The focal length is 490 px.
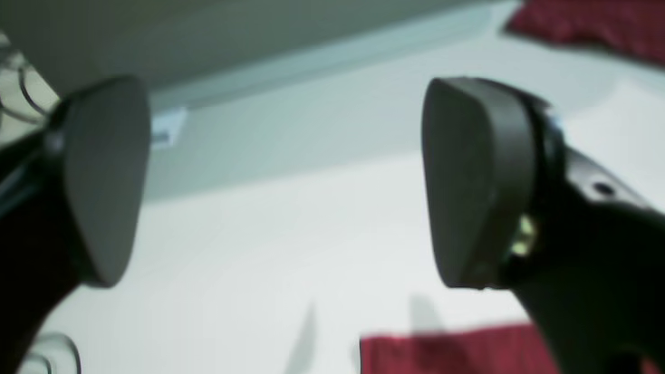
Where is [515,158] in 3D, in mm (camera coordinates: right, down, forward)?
(27, -4, 76)

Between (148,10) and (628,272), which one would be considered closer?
(628,272)

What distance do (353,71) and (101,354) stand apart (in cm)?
41.3

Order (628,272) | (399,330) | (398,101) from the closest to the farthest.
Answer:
(628,272) → (399,330) → (398,101)

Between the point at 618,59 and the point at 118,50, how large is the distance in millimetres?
622

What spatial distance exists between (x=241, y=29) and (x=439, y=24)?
258 mm

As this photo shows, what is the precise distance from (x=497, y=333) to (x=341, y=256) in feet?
0.46

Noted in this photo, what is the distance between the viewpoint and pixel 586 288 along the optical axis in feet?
0.25

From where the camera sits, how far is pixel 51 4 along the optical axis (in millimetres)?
626

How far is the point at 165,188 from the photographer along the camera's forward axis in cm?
58.4

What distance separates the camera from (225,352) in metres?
0.41

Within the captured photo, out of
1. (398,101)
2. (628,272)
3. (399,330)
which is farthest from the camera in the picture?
(398,101)

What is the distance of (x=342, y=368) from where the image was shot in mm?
376

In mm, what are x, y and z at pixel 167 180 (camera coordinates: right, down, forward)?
(-204, -8, 594)

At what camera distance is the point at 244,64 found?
0.69 metres

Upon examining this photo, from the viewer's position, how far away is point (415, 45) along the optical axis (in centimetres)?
59.7

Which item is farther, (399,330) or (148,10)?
(148,10)

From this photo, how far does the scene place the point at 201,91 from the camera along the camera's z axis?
698 mm

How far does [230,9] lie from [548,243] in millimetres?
614

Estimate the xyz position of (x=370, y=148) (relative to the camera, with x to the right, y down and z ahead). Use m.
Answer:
(0.038, -0.040, 0.511)

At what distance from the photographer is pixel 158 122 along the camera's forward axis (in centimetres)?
69.6

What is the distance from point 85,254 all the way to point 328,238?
37.6 centimetres

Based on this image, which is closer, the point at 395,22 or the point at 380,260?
the point at 380,260
